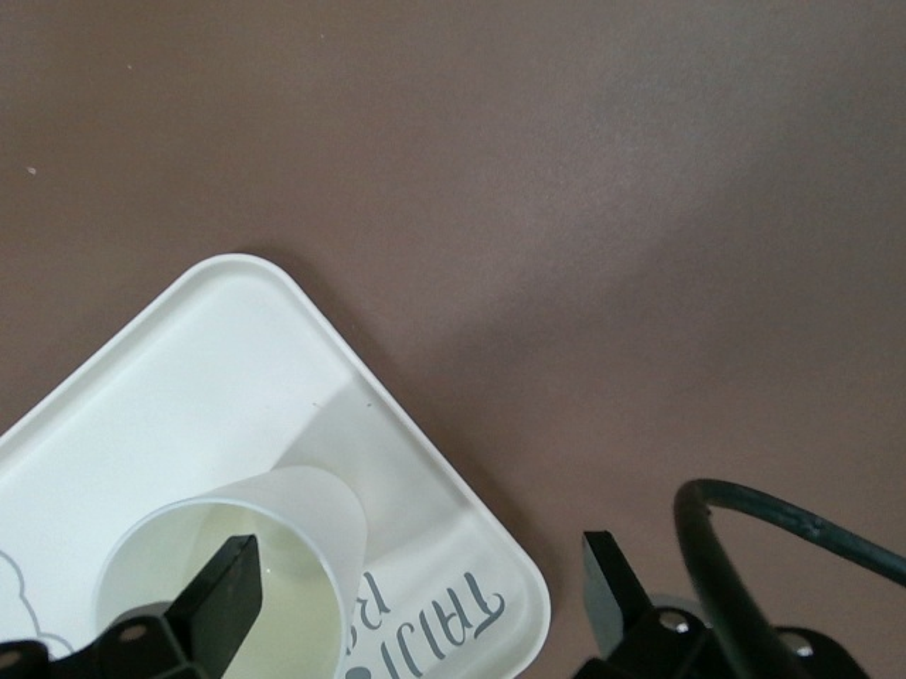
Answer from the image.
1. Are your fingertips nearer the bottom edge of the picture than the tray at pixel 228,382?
Yes.
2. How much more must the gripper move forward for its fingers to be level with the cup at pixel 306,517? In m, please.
The forward offset of the cup at pixel 306,517 from the gripper's fingertips along the approach axis is 0.014 metres.
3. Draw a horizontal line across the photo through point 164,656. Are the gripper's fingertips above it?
Yes.
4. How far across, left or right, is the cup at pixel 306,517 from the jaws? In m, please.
The horizontal offset in the image from the tool tip to the cup at pixel 306,517 is 0.038 metres to the left.
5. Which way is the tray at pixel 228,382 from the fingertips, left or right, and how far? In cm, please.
Taken left-right from the claw, the tray at pixel 228,382 is located 9.0 centimetres to the left.
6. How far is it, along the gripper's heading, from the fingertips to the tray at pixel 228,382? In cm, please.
In the pointing direction, the distance still to close between the jaws and the tray at pixel 228,382 is 8.5 centimetres.
